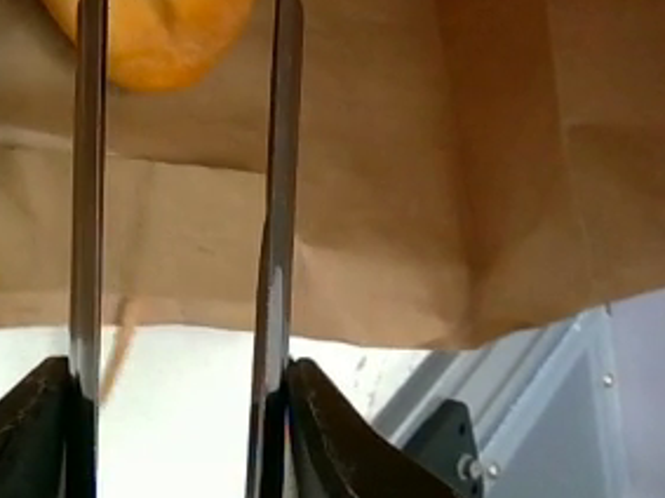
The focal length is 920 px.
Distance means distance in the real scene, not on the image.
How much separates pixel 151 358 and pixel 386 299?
87 mm

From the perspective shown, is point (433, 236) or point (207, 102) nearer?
point (207, 102)

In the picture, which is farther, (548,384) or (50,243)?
(548,384)

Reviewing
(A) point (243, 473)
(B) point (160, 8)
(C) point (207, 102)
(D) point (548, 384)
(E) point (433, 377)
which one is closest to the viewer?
(B) point (160, 8)

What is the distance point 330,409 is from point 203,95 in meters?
0.165

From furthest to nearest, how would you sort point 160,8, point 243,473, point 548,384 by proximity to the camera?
point 548,384
point 243,473
point 160,8

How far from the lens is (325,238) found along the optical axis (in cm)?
27.1

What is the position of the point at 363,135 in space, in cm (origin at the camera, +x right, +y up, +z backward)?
(0.9, 3.6, -29.1)

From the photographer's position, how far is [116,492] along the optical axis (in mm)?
304

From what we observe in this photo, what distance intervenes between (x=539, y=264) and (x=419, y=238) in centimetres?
3.8

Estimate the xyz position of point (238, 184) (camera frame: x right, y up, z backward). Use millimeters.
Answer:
(-27, 18, -260)

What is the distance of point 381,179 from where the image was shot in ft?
0.947

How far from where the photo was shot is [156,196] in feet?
0.822

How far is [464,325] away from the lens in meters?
0.293

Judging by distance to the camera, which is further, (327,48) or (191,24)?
(327,48)

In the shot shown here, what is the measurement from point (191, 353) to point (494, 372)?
0.241 meters

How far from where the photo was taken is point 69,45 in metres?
0.242

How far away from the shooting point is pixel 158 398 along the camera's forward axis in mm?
315

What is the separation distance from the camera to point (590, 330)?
0.628m

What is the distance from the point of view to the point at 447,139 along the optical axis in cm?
30.9

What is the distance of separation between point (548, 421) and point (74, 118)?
42.1 cm

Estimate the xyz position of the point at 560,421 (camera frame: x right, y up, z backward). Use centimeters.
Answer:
(14.3, -10.9, -60.0)
